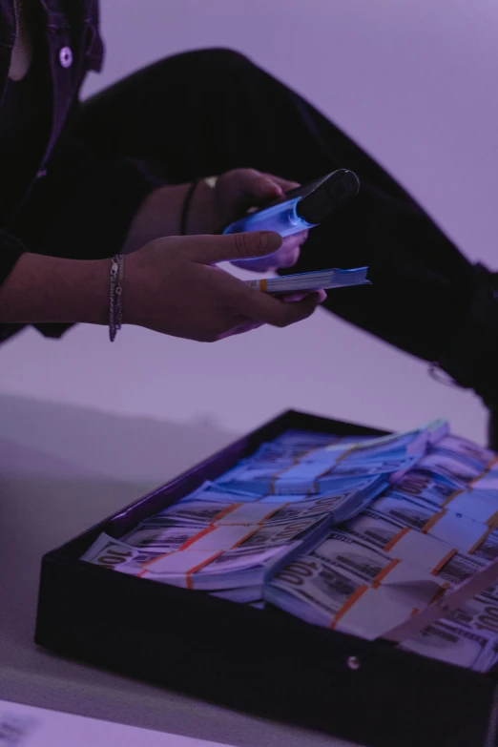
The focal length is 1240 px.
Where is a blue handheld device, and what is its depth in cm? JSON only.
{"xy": [301, 206], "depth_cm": 89.0}
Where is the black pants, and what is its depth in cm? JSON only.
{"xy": [302, 150], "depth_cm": 119.0}
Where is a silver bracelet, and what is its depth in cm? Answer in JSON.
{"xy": [115, 296], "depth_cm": 91.2}
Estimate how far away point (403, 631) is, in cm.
78.0
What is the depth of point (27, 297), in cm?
92.7
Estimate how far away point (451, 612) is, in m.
0.810
